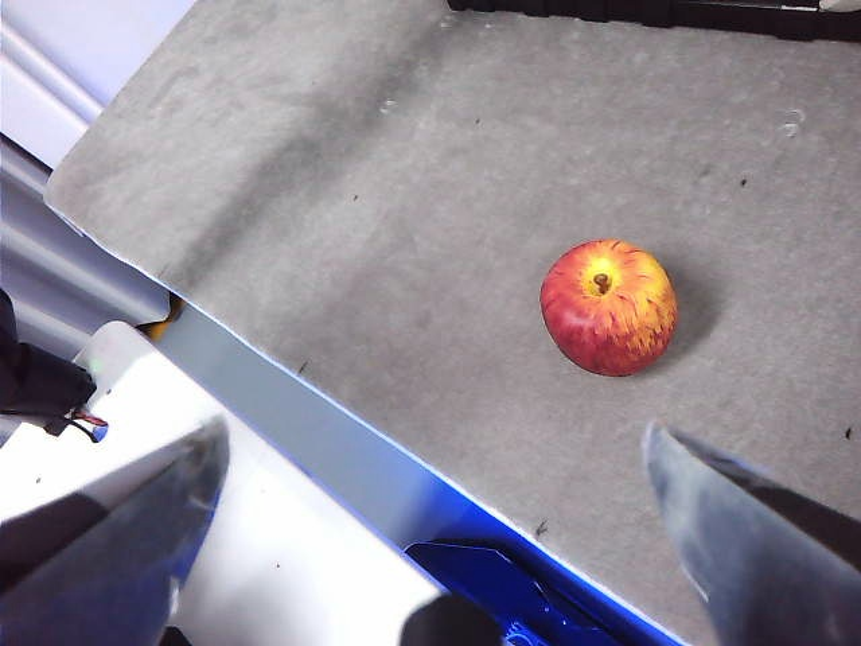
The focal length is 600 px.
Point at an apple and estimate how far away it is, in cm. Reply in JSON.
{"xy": [608, 304], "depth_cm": 31.0}
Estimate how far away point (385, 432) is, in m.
0.408
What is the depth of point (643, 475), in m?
0.328
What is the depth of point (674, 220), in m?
0.389
